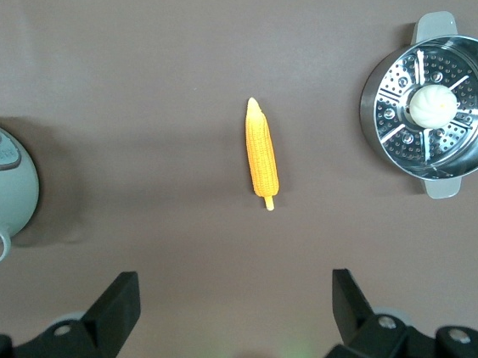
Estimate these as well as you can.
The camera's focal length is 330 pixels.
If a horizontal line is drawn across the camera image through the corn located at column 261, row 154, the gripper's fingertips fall below it.
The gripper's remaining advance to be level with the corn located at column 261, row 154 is 42cm.
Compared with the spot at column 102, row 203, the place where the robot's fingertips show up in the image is lower.
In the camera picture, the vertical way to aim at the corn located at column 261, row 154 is up.
